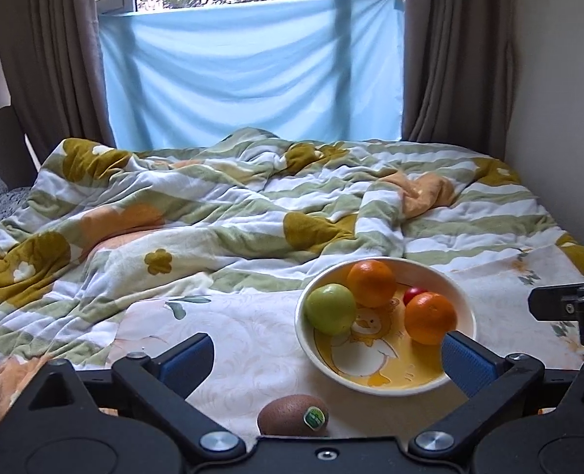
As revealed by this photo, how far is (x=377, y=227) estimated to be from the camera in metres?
0.79

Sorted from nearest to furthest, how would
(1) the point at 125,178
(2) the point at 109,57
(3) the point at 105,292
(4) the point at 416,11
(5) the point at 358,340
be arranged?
(5) the point at 358,340
(3) the point at 105,292
(1) the point at 125,178
(4) the point at 416,11
(2) the point at 109,57

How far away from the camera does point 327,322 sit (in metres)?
0.37

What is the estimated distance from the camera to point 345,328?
1.214ft

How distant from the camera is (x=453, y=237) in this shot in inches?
33.34

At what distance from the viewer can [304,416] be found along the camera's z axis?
0.912 ft

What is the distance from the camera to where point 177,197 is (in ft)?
3.12

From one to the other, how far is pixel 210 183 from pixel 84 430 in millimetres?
980

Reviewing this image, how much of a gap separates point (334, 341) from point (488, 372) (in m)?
0.30

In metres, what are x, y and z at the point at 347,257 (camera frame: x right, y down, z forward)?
(0.108, 0.040, 0.702)

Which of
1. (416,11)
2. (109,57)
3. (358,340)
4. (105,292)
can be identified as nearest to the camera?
(358,340)

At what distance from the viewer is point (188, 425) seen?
0.07 metres

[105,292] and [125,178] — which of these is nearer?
[105,292]

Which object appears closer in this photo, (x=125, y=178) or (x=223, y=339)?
(x=223, y=339)

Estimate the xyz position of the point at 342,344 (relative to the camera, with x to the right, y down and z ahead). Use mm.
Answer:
(53, 115, 378)

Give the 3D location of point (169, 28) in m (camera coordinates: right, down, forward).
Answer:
(-0.533, -0.874, 1.295)

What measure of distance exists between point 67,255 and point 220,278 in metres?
0.46

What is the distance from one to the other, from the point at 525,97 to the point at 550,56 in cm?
22.4

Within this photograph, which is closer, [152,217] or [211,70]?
[152,217]

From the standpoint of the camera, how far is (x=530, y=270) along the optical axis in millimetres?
452

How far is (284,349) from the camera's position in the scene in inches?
15.15

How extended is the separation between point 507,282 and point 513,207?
22.60 inches

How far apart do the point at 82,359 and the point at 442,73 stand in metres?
1.48
